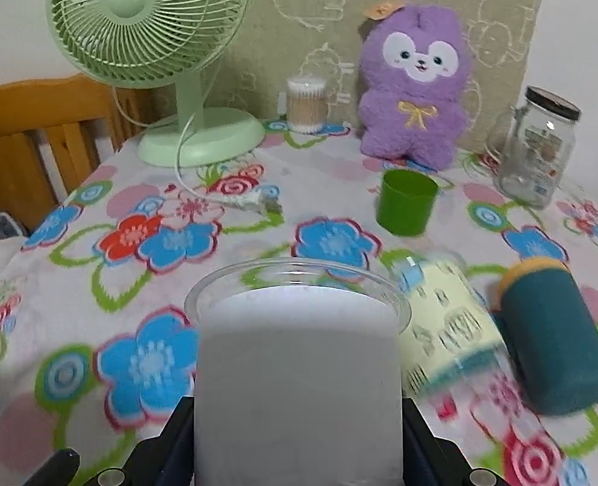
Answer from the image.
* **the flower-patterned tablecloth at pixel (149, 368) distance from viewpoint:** 22 centimeters
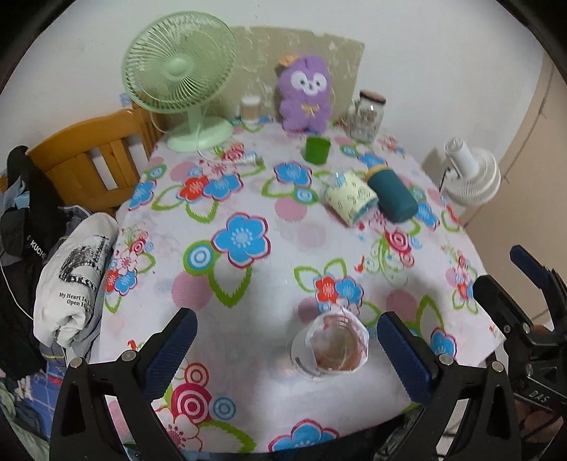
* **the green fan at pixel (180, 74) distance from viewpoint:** 25 centimeters
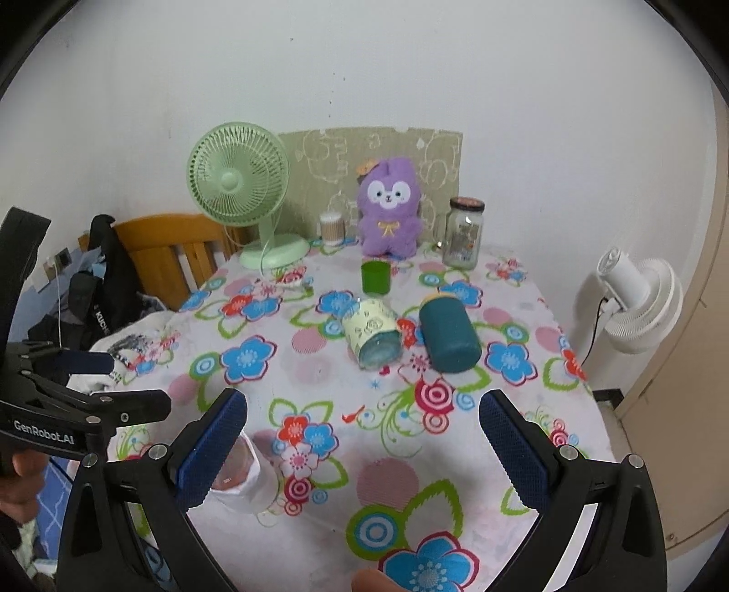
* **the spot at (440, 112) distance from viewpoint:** 49 centimeters
